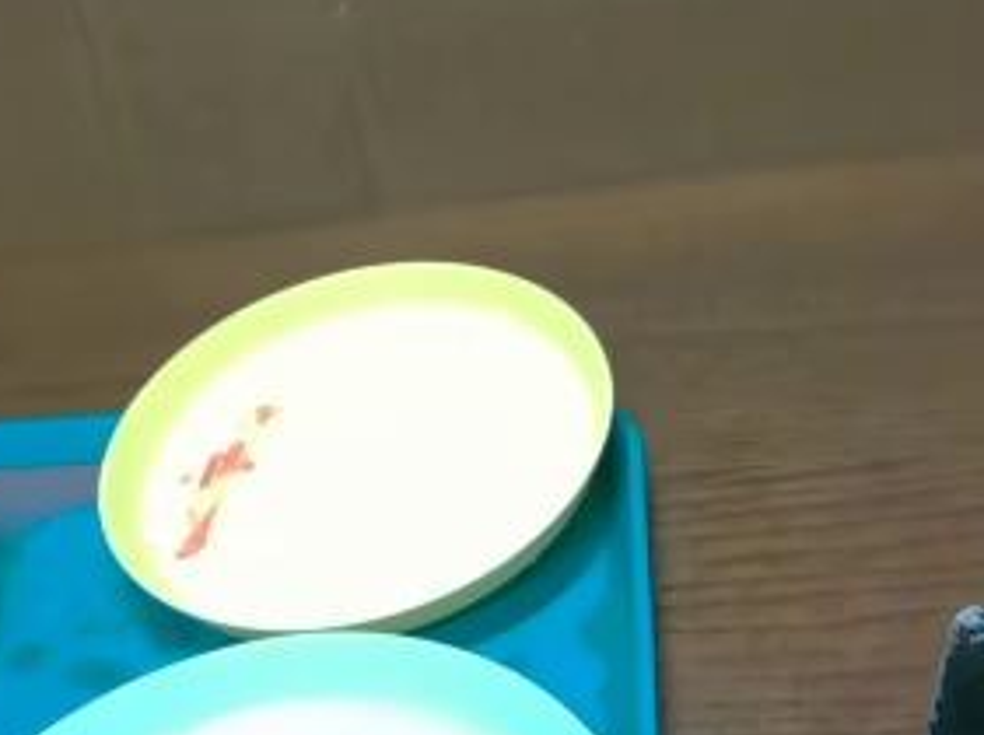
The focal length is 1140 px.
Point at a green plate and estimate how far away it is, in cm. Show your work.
Location: (365, 439)
Opposite edges: (105, 454), (602, 443)
Size in the image = √((602 - 105)² + (454 - 443)²) = 497 px
Actual size ≈ 18.3 cm
Depth = focal length × actual size / size in the image = 1140 × 18.3 / 497 = 42.0 cm
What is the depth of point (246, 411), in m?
0.451
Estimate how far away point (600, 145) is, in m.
0.624
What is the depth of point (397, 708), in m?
0.307
